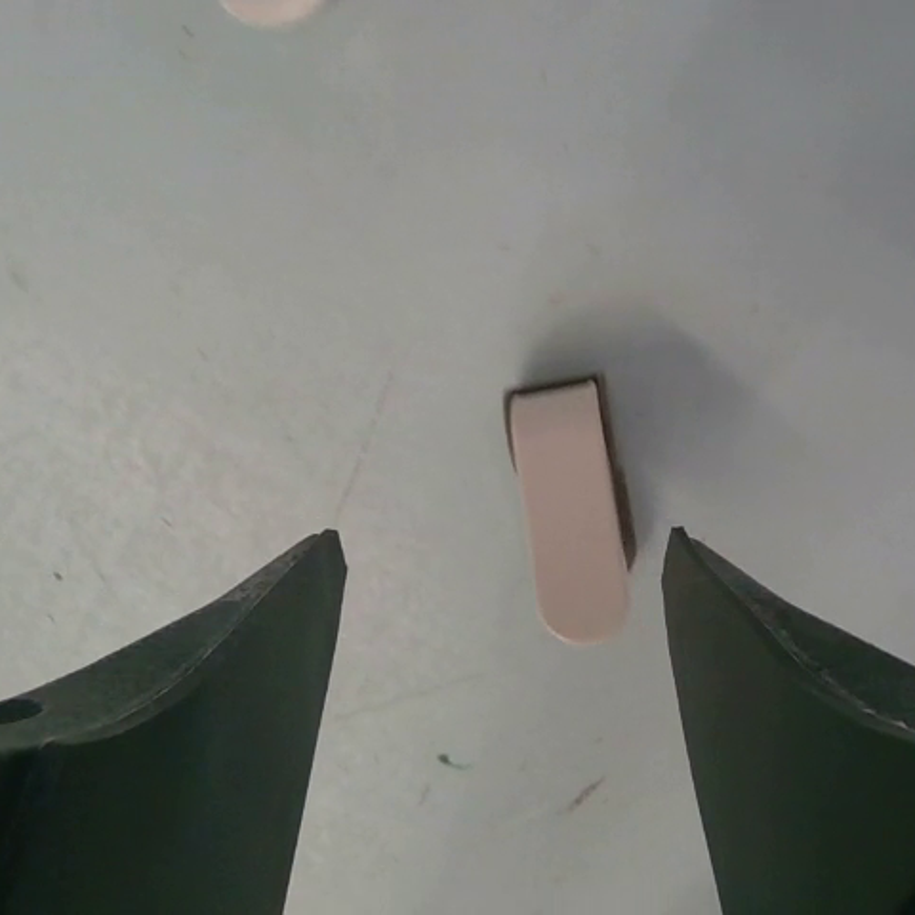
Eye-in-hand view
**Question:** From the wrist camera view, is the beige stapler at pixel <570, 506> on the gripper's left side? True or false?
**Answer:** false

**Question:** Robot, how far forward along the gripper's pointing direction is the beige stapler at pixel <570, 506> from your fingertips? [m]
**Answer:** roughly 0.03 meters

